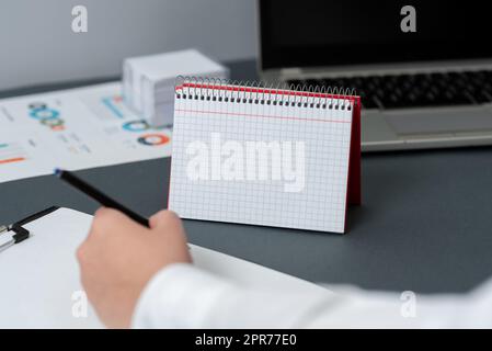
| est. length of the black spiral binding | 14.2 cm |
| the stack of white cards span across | 9.1 cm |
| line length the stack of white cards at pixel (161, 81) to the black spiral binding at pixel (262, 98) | 20.2 cm |
